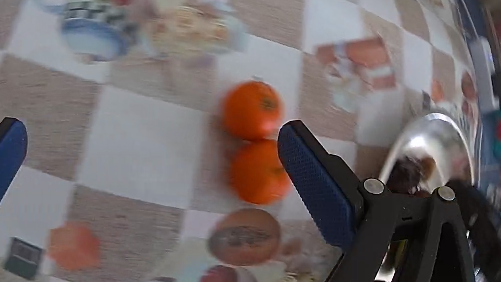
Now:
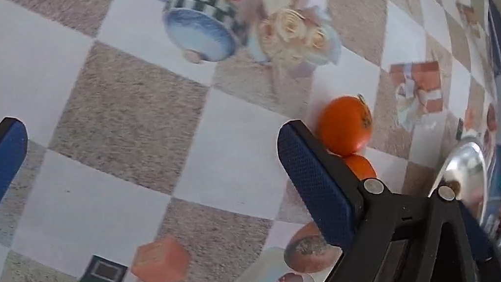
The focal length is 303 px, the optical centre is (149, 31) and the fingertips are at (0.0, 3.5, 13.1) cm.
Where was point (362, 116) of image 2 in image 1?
[260, 98]
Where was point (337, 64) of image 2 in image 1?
[245, 52]
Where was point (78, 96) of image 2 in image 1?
out of view
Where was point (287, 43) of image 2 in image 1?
[182, 38]
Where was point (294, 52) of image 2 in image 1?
[190, 46]
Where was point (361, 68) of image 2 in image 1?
[275, 53]
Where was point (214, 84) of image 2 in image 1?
[107, 81]
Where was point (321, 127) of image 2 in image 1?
[224, 115]
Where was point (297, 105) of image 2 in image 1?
[197, 95]
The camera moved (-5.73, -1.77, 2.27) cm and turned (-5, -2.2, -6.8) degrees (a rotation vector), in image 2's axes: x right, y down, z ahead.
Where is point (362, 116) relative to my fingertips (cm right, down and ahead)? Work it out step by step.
Same point in image 1: (260, 98)
Lens distortion: too large to triangulate
Depth ≈ 13.9 cm
Right of the camera ≈ 12.3 cm
Down from the camera ≈ 5.0 cm
From the fingertips = (right, down, depth) - fingertips = (12.3, 5.0, 13.9) - (0.0, 3.5, 13.1) = (12.3, 1.5, 0.8) cm
Would the fingertips close on that exact spot? no
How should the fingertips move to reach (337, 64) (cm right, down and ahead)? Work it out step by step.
Same point in image 1: (245, 52)
Lens distortion: too large to triangulate
Depth ≈ 18.0 cm
Right of the camera ≈ 13.1 cm
Down from the camera ≈ 2.3 cm
From the fingertips = (right, down, depth) - fingertips = (13.1, 2.3, 18.0) - (0.0, 3.5, 13.1) = (13.1, -1.2, 4.9) cm
Would the fingertips close on that exact spot? no
